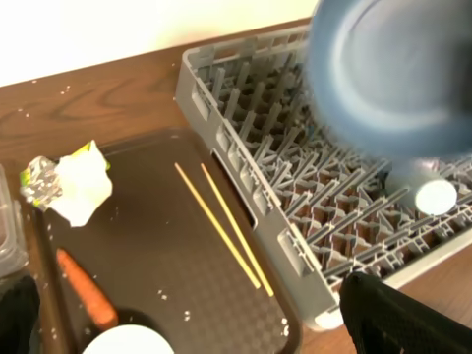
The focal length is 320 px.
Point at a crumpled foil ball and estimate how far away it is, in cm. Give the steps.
Location: (41, 177)
Opposite edges: (27, 201), (108, 177)
Span in the image = √((108 − 27)² + (201 − 177)²) = 84 px
Real span ≈ 12.2 cm
Distance = focal length × real span / span in the image = 320 × 12.2 / 84 = 46.5 cm
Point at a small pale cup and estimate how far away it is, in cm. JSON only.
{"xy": [437, 197], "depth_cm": 46.7}
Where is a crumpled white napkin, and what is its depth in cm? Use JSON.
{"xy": [86, 187], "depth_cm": 48.4}
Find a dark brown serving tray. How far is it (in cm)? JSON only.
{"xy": [167, 257], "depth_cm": 47.2}
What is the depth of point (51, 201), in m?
0.461
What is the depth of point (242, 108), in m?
0.631
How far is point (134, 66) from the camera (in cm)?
66.9
